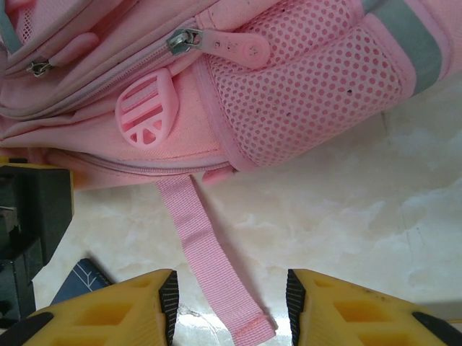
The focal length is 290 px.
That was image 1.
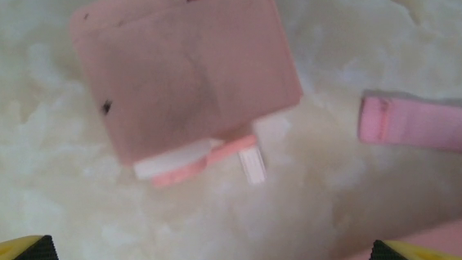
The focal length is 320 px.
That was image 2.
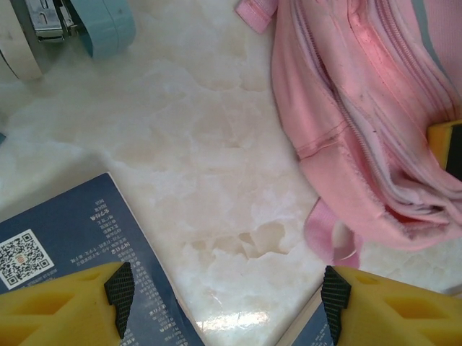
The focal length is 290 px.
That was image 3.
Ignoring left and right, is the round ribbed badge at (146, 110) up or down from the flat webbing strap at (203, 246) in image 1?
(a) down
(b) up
b
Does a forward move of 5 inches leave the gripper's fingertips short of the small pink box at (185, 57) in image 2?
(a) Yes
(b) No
b
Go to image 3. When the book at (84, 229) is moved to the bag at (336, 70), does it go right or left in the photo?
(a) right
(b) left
a
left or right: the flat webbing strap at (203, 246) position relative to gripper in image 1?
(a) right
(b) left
b
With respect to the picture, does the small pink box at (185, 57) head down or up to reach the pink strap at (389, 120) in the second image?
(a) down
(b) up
a
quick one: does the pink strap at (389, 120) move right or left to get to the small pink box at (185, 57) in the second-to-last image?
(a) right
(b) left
b
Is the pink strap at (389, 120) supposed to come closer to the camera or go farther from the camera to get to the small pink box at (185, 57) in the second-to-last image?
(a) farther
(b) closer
b
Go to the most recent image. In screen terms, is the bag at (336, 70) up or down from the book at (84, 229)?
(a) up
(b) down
a
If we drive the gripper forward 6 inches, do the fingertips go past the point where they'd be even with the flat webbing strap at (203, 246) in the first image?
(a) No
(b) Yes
b
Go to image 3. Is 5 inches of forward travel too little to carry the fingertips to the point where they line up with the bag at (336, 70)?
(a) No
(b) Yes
a
